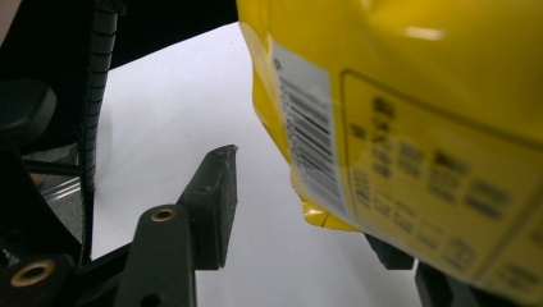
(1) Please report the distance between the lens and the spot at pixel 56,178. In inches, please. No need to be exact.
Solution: Approximately 46 in
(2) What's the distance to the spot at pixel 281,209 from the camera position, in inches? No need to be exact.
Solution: Approximately 7 in
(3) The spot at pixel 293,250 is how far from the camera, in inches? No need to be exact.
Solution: Approximately 7 in
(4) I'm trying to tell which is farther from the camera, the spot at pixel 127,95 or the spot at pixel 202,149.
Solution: The spot at pixel 127,95
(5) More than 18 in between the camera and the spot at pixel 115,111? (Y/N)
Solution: N
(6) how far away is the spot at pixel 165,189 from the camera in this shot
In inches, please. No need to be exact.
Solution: Approximately 9 in
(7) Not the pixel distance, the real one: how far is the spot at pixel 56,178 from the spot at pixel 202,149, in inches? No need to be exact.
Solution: Approximately 50 in
